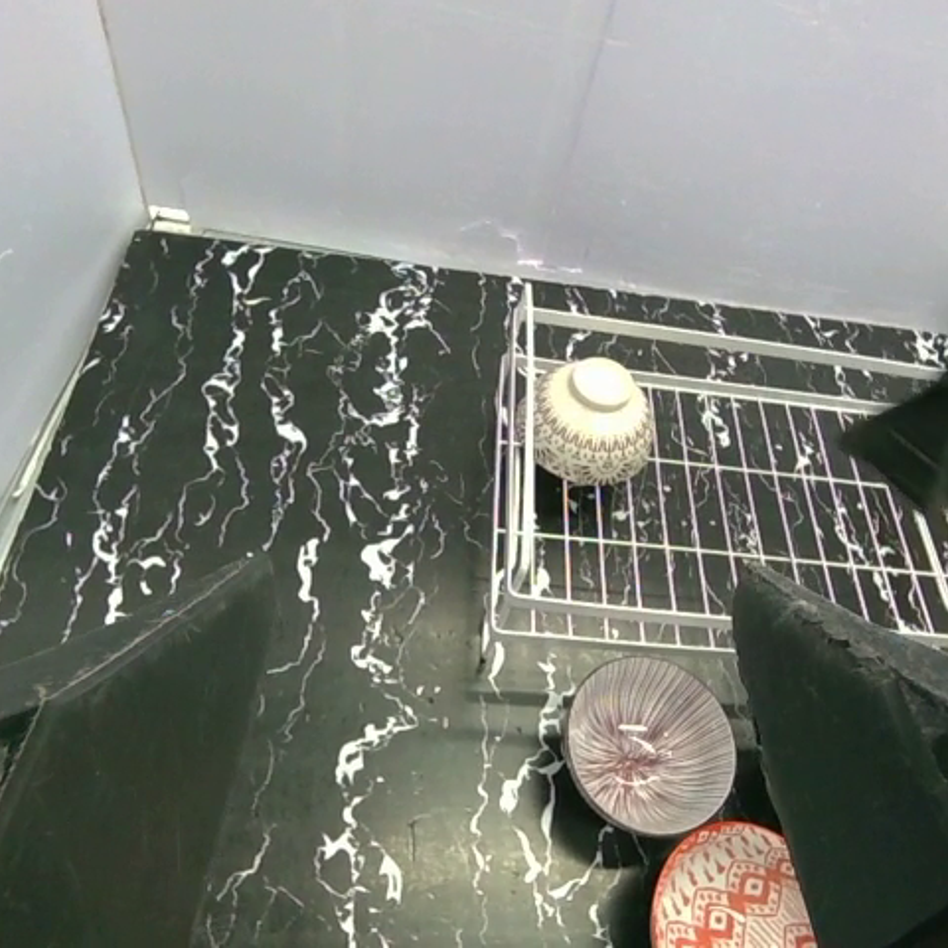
Looking at the frame, which way is the bowl at x=650, y=749 from the rack at x=629, y=563, up or down?
down
Is the bowl at x=650, y=749 narrow enough for the jaws at an opening of 20 cm? Return a boolean.
true
Horizontal centring check: should the rack at x=629, y=563 move left or right, with the camera held still?
left
Should the bowl at x=650, y=749 be slid right or left to be centred horizontally, assuming the camera doesn't move?
left
